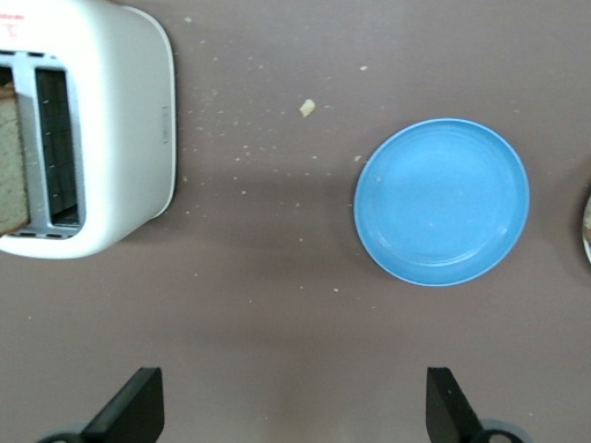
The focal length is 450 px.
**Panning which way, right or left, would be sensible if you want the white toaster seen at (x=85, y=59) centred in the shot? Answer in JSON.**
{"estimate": "left"}

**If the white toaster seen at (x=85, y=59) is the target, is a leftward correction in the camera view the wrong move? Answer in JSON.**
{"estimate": "no"}

